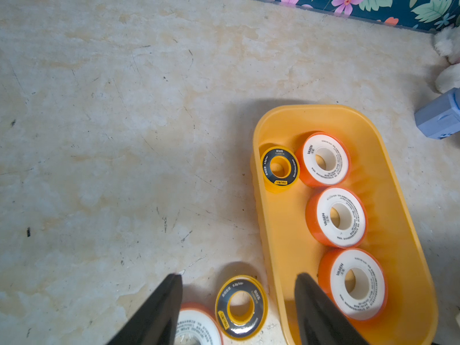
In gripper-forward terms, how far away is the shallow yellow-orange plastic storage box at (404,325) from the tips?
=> 4.2 cm
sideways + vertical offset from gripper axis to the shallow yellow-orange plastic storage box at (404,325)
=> Right: 15.8 cm, then down: 12.1 cm
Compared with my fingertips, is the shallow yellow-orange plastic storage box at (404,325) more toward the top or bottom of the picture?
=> Bottom
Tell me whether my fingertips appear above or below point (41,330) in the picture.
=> Above
